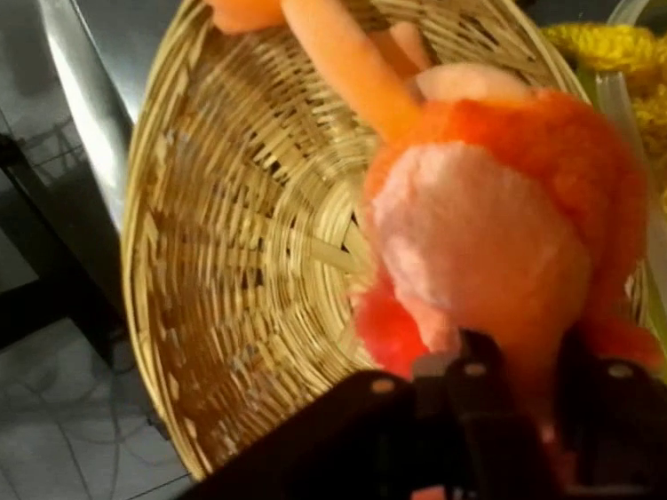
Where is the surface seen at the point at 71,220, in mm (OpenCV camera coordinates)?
(-450, -49, 1182)

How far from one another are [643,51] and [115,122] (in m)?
0.27

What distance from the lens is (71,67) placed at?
0.36m

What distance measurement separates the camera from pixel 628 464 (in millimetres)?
98

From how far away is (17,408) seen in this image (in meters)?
1.22

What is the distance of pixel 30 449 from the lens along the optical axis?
1.23 meters

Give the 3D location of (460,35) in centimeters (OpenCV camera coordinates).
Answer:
(4.3, -7.1, 21.7)

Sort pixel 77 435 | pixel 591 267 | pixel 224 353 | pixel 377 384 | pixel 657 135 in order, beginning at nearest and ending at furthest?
1. pixel 377 384
2. pixel 591 267
3. pixel 657 135
4. pixel 224 353
5. pixel 77 435

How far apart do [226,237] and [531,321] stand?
13.8 cm

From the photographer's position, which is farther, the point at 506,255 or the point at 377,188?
the point at 377,188

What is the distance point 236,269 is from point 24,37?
1084 mm

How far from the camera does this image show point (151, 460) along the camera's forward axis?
1.24 m

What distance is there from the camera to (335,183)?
261 mm

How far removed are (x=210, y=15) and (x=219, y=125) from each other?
0.04m

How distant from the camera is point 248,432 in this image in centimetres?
24.5

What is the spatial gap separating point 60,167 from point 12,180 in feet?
0.29

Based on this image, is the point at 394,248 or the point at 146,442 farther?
the point at 146,442

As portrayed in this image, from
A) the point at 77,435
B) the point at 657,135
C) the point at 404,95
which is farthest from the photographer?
the point at 77,435

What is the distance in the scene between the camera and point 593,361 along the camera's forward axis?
0.419 ft

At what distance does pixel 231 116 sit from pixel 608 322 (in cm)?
14.2

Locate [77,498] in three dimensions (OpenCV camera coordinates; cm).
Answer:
(-47.5, 46.7, 125.2)

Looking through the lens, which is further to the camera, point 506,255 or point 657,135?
point 657,135

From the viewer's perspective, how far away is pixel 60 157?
1.17 m
